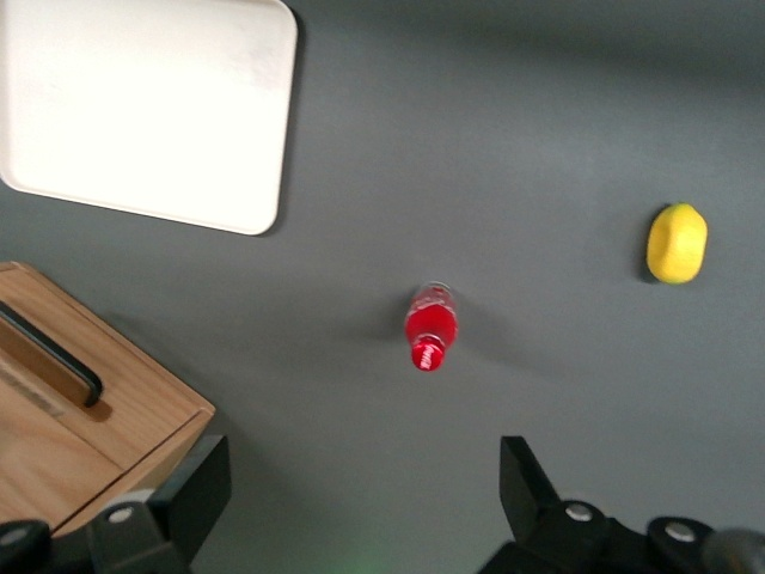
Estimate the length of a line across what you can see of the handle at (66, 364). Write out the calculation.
Actual size ≈ 14.2 cm
Opposite edges: (11, 307), (98, 398)
Size in the image = √((98 − 11)² + (398 − 307)²) = 126 px
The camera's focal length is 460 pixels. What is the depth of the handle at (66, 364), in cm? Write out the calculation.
Distance = focal length × actual size / size in the image = 460 × 14.2 / 126 = 51.8 cm
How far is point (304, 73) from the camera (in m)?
0.532
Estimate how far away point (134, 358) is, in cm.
61.7
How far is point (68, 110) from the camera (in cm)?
57.8
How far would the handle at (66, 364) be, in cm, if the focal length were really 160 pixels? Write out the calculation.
Distance = focal length × actual size / size in the image = 160 × 14.2 / 126 = 18.0 cm
